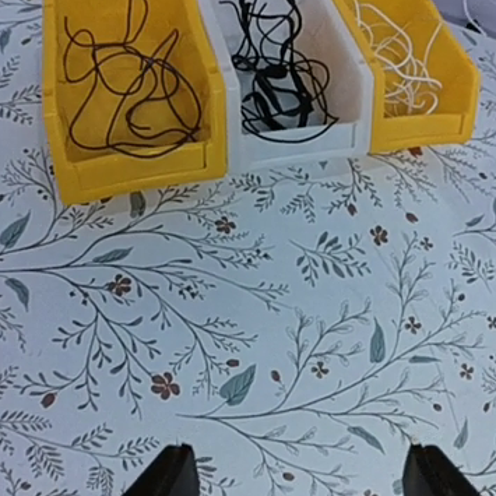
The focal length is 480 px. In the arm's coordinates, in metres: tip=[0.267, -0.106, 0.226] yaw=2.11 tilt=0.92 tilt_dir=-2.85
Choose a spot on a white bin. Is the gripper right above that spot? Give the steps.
White bin: pixel (324, 41)
Spot straight below the gripper: (195, 442)
Gap right in the image ≈ 0.076 m
Gap up in the image ≈ 0.319 m
Image right, in the arm's axes = (cos(yaw), sin(yaw)) = (cos(2.11), sin(2.11)) = (-0.513, 0.858)
Image up, in the arm's axes = (-sin(yaw), cos(yaw)) = (-0.858, -0.513)
Move = gap right × image right + gap up × image up = 0.076 × (-0.513, 0.858) + 0.319 × (-0.858, -0.513) = (-0.313, -0.098) m
Target = tip + move = (0.267, -0.106) + (-0.313, -0.098) = (-0.046, -0.204) m
Distance to move = √((-0.313)² + (-0.098)²) = 0.328 m
Lined up (within 0.02 m)? 0.328 ≥ 0.02, so no
